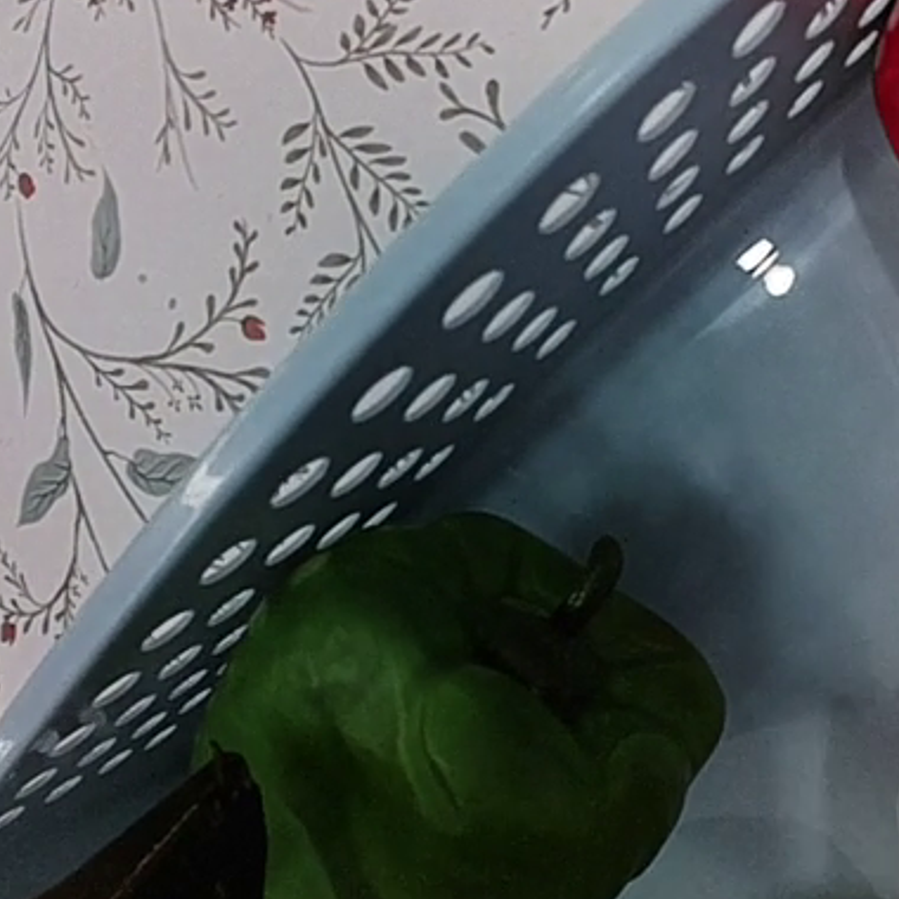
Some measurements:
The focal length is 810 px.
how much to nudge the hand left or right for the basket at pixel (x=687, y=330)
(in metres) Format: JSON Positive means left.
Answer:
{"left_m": -0.021}
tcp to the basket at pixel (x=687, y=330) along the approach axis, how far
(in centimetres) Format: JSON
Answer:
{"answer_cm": 8.0}
